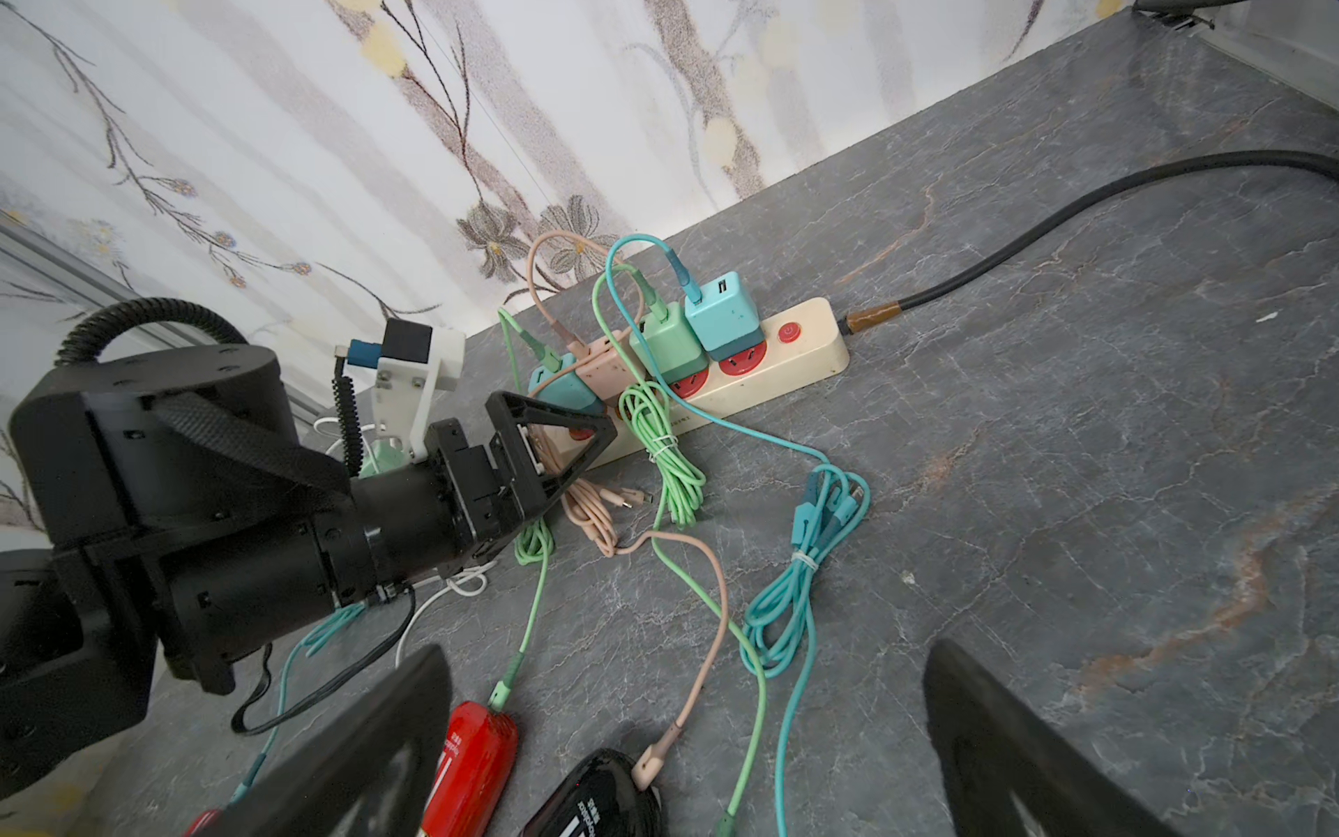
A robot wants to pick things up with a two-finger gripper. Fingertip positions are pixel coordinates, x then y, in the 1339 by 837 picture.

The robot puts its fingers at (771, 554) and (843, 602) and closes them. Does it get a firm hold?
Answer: Yes

